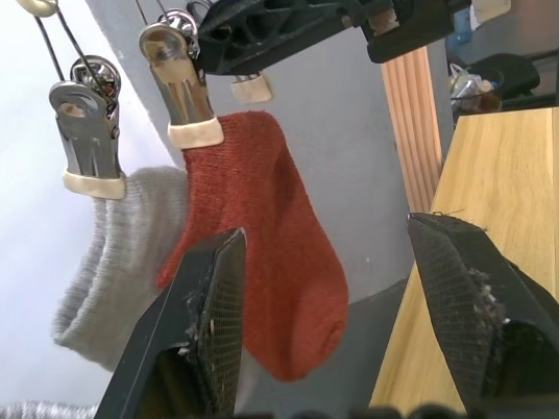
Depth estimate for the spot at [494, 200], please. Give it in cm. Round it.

34 cm.

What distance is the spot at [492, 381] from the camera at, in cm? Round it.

7 cm.

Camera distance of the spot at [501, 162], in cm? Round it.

38 cm.

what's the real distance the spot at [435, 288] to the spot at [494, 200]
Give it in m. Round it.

0.30 m.

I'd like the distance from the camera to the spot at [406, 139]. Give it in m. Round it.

0.42 m.

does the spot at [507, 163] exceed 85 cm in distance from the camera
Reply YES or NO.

NO.

